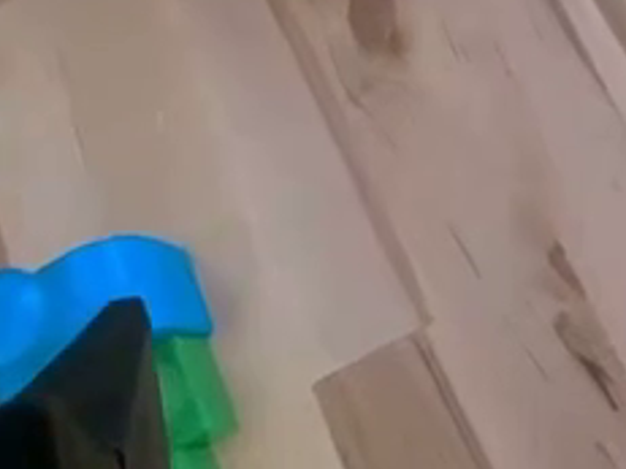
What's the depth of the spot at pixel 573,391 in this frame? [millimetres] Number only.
244
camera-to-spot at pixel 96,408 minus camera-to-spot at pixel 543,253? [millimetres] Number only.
-175
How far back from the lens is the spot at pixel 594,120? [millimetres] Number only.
256
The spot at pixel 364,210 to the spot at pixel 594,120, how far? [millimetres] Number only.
77
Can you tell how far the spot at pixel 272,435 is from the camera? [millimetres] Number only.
280
